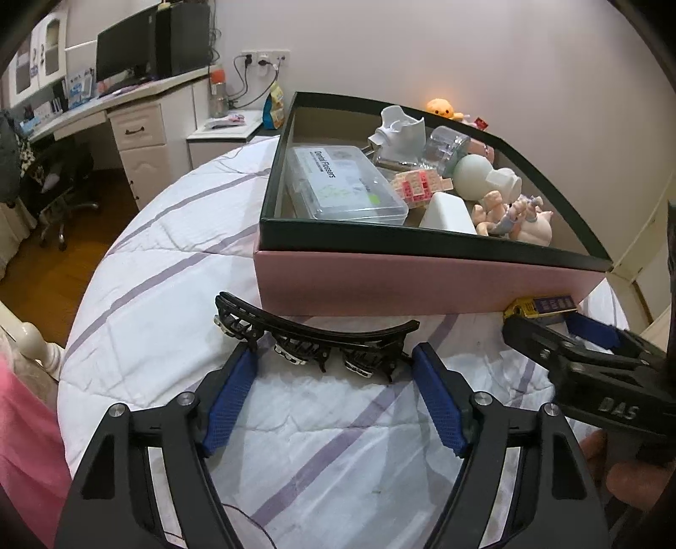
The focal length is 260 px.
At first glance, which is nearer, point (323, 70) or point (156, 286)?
point (156, 286)

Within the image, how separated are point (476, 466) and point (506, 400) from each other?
9.1cm

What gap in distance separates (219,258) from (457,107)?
140.9 cm

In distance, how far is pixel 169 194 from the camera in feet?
0.585

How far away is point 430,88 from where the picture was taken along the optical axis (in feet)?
3.139

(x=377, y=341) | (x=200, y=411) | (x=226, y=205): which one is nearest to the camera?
(x=200, y=411)

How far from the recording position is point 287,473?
0.079 m

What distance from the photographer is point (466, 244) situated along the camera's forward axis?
0.098m

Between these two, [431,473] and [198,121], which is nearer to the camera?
[431,473]

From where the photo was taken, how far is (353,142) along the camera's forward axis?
0.262 metres

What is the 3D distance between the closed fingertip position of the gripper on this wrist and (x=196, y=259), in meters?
0.092

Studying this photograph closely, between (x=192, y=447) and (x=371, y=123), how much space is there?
0.308 m

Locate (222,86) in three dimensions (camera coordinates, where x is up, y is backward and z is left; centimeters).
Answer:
(91.2, -91.3, 51.9)

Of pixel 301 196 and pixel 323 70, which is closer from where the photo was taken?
pixel 301 196

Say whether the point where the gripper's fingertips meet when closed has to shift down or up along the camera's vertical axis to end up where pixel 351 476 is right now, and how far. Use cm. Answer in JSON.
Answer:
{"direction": "down", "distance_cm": 4.4}

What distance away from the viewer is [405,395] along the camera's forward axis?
10.7 centimetres

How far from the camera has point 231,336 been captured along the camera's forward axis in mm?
112

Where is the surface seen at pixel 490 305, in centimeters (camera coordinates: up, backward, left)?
(-1.7, -13.7, -9.7)

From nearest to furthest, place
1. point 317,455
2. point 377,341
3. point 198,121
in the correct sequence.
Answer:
1. point 317,455
2. point 377,341
3. point 198,121

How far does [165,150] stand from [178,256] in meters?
0.974

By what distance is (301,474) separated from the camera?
8.0 centimetres

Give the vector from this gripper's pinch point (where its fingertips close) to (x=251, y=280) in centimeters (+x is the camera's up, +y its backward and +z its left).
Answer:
(3.3, -0.5, 4.3)

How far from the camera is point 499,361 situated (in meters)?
0.123

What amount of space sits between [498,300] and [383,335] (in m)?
0.082

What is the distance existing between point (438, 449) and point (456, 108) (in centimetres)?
144.4

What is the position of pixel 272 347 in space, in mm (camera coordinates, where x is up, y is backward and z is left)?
(-32, -115, 27)

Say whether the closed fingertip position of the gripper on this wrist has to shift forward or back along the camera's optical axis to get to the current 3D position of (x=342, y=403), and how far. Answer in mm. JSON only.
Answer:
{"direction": "back", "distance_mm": 29}
